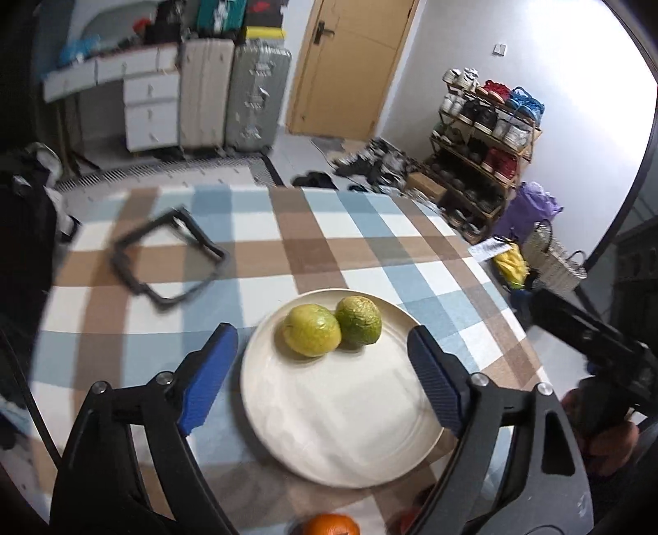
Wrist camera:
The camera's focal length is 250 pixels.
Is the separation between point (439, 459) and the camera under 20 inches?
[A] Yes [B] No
A
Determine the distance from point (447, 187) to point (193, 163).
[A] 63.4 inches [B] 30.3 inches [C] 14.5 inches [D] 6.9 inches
A
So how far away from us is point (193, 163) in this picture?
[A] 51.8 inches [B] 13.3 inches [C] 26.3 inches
A
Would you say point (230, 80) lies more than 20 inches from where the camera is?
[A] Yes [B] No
A
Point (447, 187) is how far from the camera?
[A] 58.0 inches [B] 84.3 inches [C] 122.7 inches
A
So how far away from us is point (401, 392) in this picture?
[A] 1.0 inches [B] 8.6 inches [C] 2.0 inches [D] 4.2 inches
B
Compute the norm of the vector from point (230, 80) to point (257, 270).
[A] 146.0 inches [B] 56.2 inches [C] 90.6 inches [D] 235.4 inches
B
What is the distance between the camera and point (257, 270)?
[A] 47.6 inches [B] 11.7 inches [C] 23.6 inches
B
